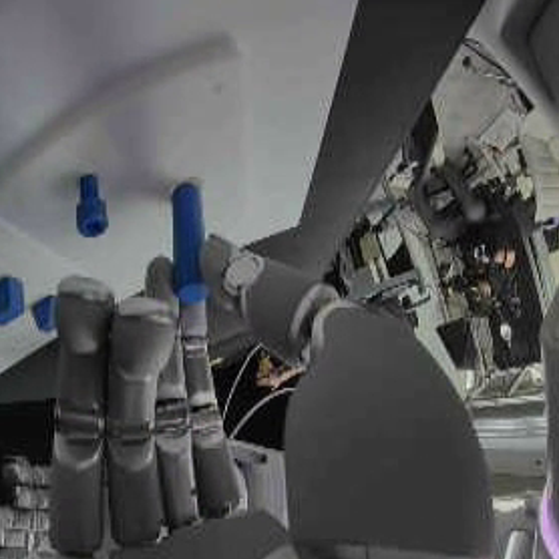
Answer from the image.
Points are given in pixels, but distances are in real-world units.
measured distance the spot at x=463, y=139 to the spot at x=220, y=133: 247.9 centimetres
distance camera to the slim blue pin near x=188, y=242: 12.0 centimetres
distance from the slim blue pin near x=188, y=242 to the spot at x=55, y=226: 7.0 centimetres
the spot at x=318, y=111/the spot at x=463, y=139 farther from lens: The spot at x=463, y=139
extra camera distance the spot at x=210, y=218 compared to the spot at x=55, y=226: 7.1 centimetres
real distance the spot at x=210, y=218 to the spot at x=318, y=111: 8.7 centimetres
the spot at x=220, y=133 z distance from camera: 12.1 centimetres
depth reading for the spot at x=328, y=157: 18.1 centimetres
